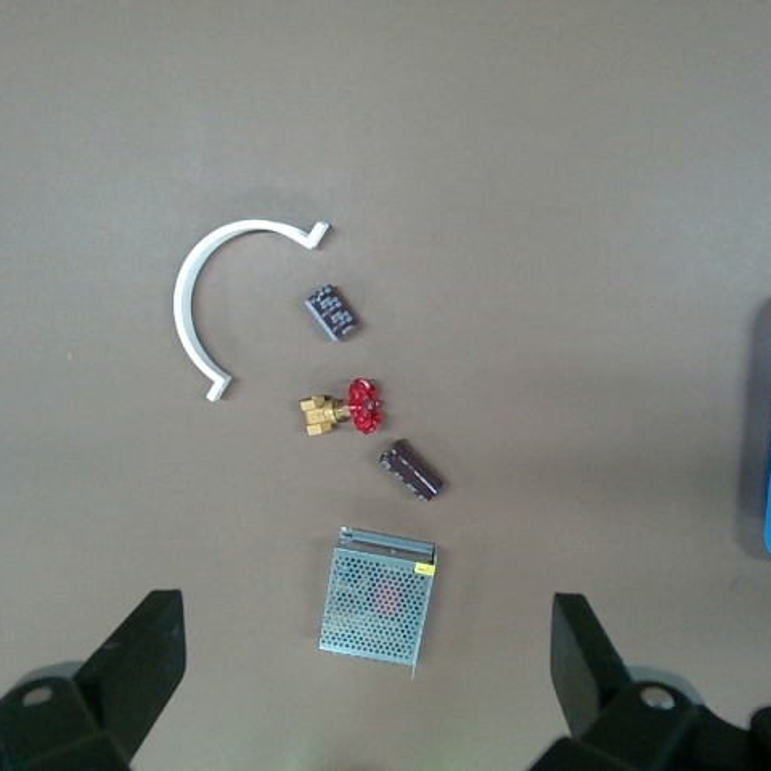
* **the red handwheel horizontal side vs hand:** left
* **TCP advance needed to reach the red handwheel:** 40.6 centimeters
